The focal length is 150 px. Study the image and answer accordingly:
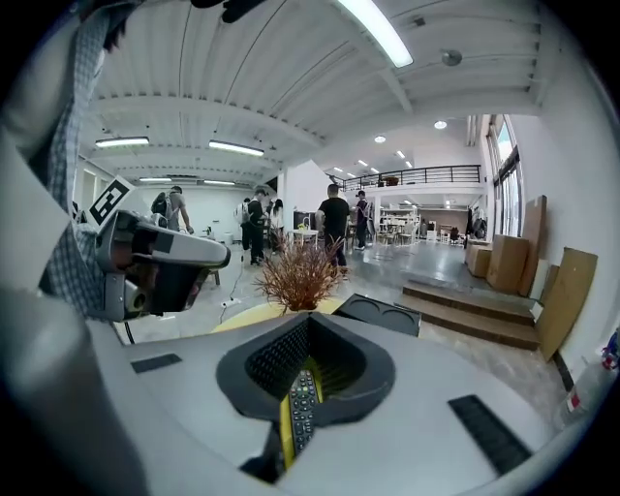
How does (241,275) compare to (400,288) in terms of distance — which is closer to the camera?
(400,288)

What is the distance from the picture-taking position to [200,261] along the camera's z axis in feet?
0.41

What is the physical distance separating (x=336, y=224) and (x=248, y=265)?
2.34 metres

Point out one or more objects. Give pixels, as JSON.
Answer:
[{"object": "remote control", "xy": [301, 412]}]

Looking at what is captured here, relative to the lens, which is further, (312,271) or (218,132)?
(218,132)

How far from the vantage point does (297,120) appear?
7.277 ft

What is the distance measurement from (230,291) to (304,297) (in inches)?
89.20

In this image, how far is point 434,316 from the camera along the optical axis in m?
1.25

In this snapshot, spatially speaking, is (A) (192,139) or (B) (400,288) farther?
(A) (192,139)

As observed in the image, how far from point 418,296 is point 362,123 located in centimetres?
291.2

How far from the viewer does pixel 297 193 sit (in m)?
4.42

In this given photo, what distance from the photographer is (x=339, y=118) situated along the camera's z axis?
2108mm

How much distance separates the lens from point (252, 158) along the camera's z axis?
3755mm

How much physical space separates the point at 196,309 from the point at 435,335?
2.82m

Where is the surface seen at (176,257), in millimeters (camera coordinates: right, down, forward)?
(-129, 12, 113)

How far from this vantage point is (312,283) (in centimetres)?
32.1

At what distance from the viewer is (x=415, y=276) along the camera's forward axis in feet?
6.33

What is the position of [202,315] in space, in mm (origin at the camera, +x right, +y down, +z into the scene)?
(-1317, 869, 1476)
